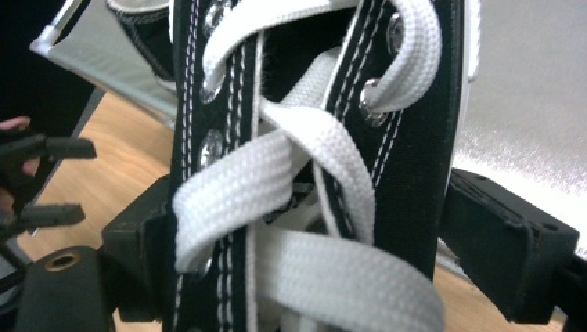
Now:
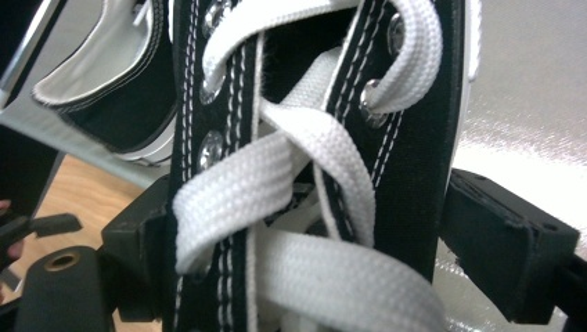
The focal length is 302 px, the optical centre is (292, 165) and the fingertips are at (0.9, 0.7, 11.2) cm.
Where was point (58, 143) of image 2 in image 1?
[104, 77]
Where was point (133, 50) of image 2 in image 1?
out of view
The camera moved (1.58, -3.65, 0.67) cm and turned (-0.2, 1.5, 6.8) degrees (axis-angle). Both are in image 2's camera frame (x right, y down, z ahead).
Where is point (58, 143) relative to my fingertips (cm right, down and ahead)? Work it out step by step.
In image 1: (104, 77)
Lens distortion: small
Without the rotation = (104, 77) rotated by (0.2, -1.5, -6.8) degrees = (83, 98)
Disparity in y = 98 - 143 = -45 px
Pixels from centre = 98 - 165 = -67 px
Depth = (focal length × move down - pixels from centre × move ahead) / disparity = (302 × (-3.65) - (-67) × 0.67) / (-45) = (-1102.3 - (-44.89)) / (-45) = -1057.41 / (-45) = 23.5 cm
Right of the camera ≈ -18.4 cm
Down from the camera ≈ -1.8 cm
Offset = (right, down, depth) - fingertips = (-18.4, -1.8, 23.5) - (0.9, 0.7, 11.2) = (-19.3, -2.5, 12.3) cm
Is that point where the fingertips would close? no
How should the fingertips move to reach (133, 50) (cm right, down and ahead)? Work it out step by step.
In image 1: out of view, so can't triangulate
Depth ≈ 19.6 cm
Right of the camera ≈ -10.4 cm
Down from the camera ≈ -7.6 cm
Offset = (right, down, depth) - fingertips = (-10.4, -7.6, 19.6) - (0.9, 0.7, 11.2) = (-11.3, -8.3, 8.4) cm
Is that point where the fingertips would close? no
